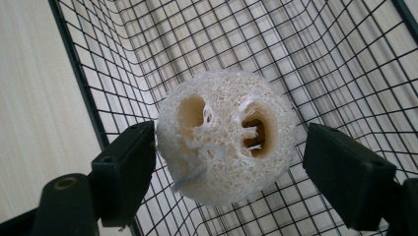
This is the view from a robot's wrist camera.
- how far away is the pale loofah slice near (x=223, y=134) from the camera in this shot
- about 9.0 cm
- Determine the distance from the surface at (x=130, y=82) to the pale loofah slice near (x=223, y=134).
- about 12.3 cm
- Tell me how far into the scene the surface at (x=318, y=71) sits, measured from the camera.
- about 16.5 cm
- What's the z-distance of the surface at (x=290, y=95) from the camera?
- about 16.7 cm
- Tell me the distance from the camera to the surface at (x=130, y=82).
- about 18.2 cm
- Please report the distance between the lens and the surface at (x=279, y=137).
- about 7.8 cm
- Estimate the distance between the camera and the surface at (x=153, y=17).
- about 19.0 cm
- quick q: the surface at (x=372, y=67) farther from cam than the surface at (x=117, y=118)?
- no
